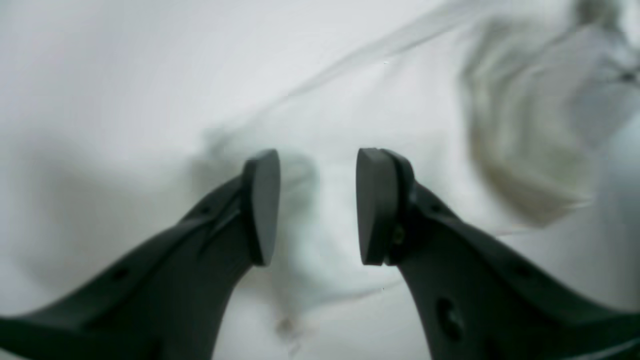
Is it pixel x=18, y=74 or pixel x=376, y=340 that's closer to the camera?
pixel x=376, y=340
Tell me how far into the scene pixel x=182, y=185 sits, measured from the camera. (in cm)
19.7
How far away does pixel x=124, y=104 sit from the point where this was shot in cm?
20.4
How far away from the viewer does pixel x=573, y=216 sit in cm?
19.0
Estimate how far pixel x=124, y=104 lies from pixel x=573, y=216 in the physical scene. (in cm)
33.8
how far is it pixel x=376, y=340 to pixel x=182, y=185
(in cm)
17.4
what depth is pixel x=396, y=25 at
(in cm)
19.4
How far is pixel x=18, y=74 away from pixel x=396, y=25 in cm?
30.1
